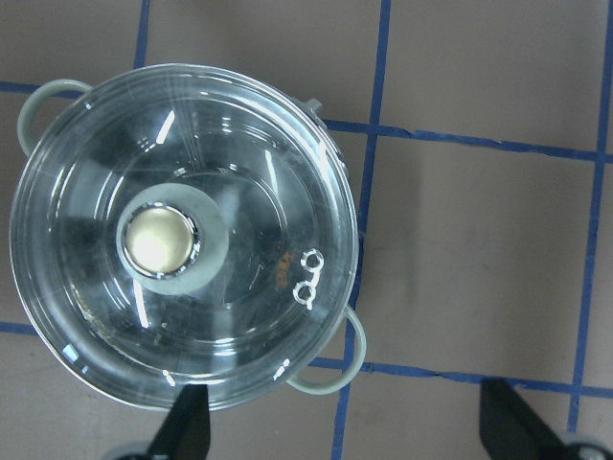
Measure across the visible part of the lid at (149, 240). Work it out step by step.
True size ≈ 24.5 cm
Edges: (9, 251), (355, 224)
Apparent size = √((355 − 9)² + (251 − 224)²) = 347 px
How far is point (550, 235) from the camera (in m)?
0.451
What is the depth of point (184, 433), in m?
0.119
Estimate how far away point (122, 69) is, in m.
0.443
